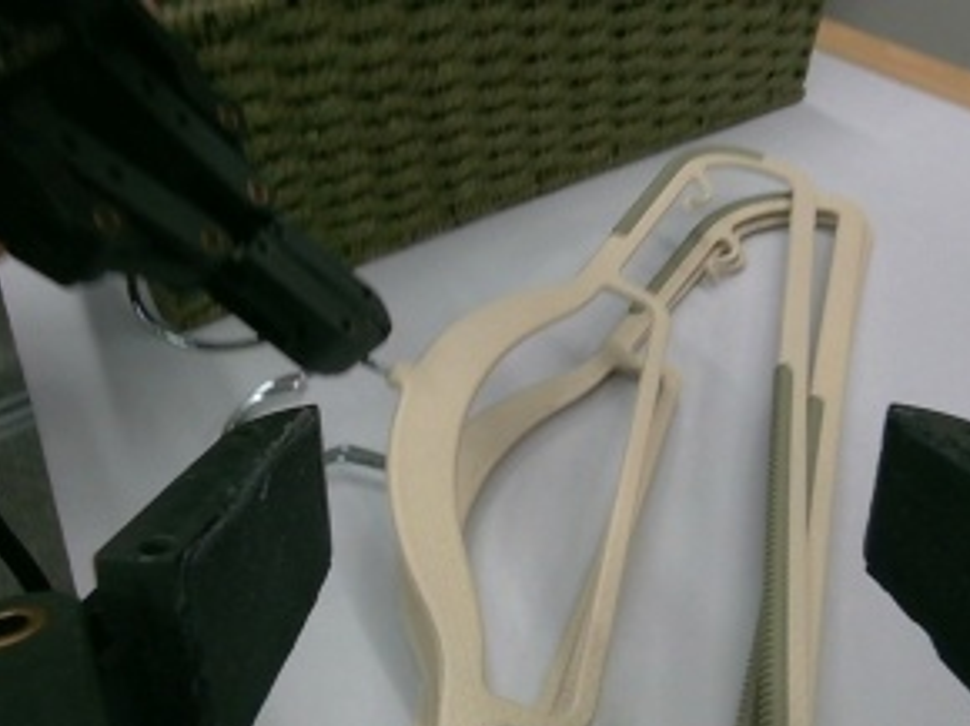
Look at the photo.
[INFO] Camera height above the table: 0.20 m
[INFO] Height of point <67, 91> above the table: 0.13 m
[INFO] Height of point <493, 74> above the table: 0.07 m
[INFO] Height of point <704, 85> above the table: 0.03 m
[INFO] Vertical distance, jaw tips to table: 0.11 m
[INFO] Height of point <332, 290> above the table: 0.09 m
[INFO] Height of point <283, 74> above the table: 0.09 m
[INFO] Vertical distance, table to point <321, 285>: 0.09 m
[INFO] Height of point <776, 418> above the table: 0.00 m
